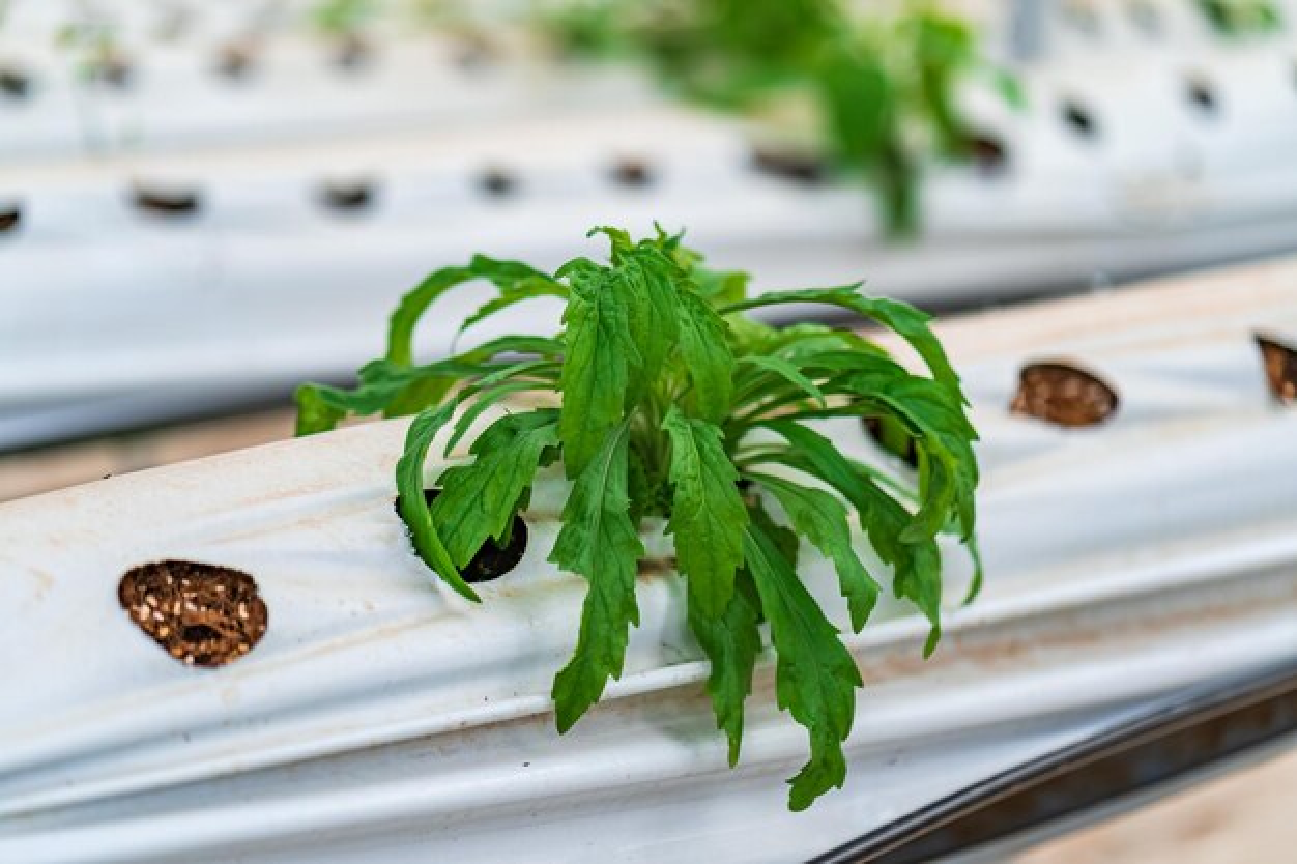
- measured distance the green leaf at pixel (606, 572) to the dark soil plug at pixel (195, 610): 14.4 cm
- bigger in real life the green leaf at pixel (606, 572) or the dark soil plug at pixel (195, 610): the green leaf
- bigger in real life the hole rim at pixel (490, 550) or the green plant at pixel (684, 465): the green plant
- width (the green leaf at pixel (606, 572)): 3.0 cm
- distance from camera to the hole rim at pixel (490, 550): 98.9 cm
